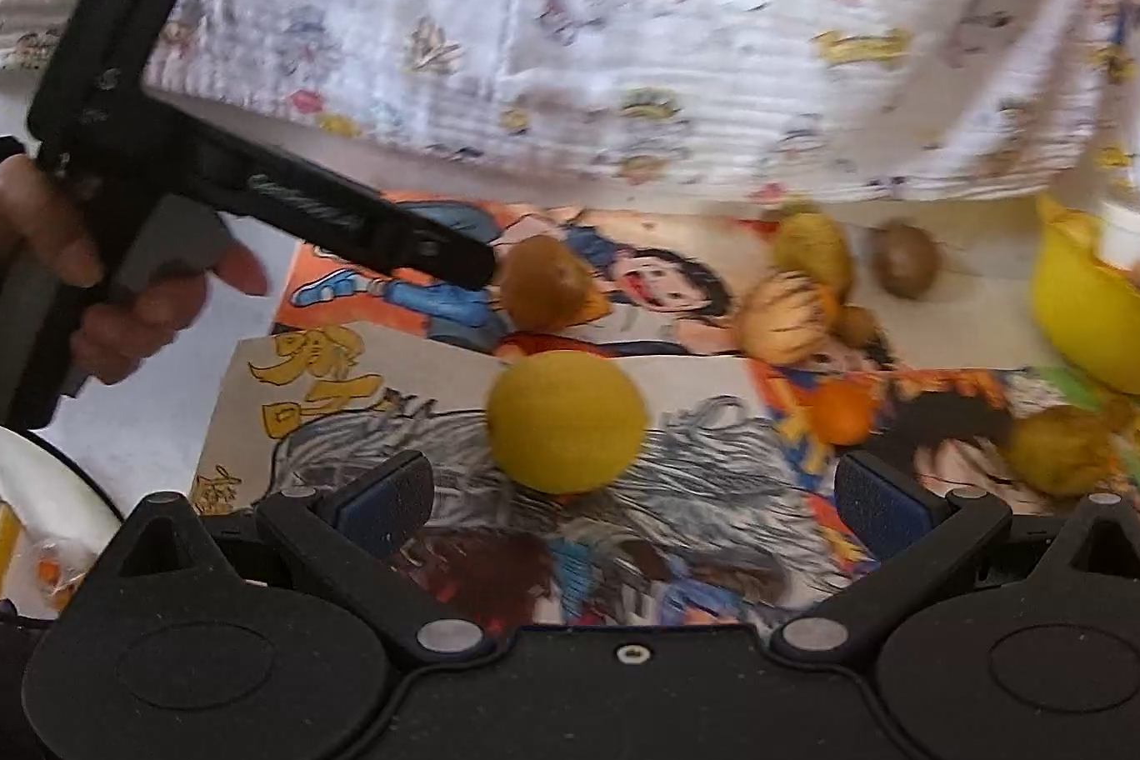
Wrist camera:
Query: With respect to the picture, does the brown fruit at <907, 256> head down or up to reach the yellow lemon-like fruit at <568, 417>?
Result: Down.
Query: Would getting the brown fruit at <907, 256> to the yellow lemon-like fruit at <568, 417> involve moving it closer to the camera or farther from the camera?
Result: Closer.
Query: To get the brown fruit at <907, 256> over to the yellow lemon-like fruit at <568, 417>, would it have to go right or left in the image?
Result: Left.
